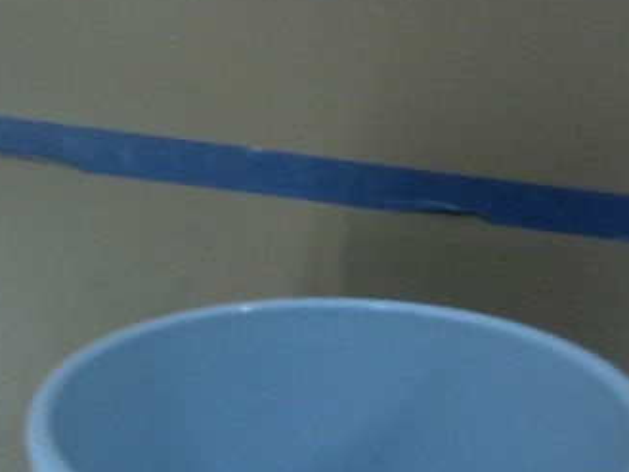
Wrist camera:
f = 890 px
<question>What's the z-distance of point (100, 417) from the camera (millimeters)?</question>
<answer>That's 151 millimeters.</answer>
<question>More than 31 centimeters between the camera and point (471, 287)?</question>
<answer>No</answer>
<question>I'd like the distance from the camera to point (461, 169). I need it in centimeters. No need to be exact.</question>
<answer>Approximately 20 centimeters.</answer>
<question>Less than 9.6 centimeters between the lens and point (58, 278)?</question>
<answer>No</answer>
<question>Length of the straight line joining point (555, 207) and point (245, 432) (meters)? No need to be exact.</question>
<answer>Around 0.09 meters.</answer>
